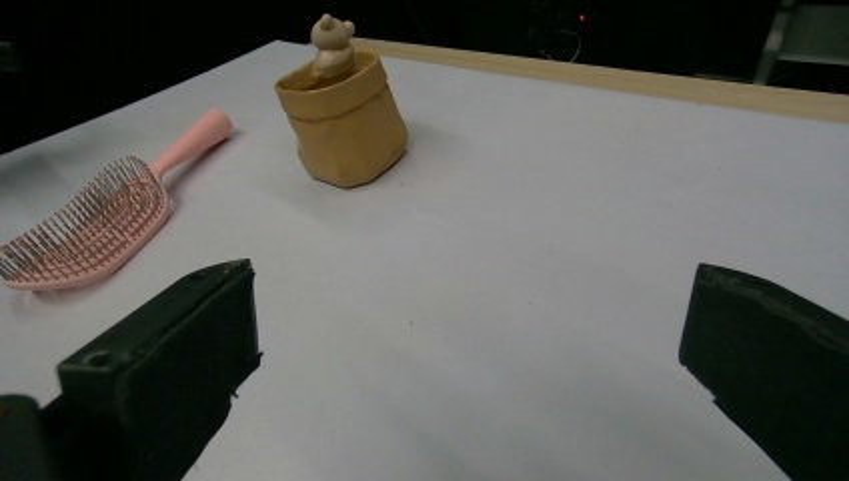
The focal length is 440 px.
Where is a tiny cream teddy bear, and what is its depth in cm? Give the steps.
Location: (331, 35)
Opposite edges: (315, 46), (349, 46)
Size in pixels = 349 - 315 = 34 px
True size ≈ 2.4 cm
Distance = focal length * true size / size in pixels = 440 * 2.4 / 34 = 31.1 cm
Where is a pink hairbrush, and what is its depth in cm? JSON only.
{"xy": [81, 245], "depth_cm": 30.9}
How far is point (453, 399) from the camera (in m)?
0.188
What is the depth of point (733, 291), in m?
0.073
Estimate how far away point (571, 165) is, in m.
0.303
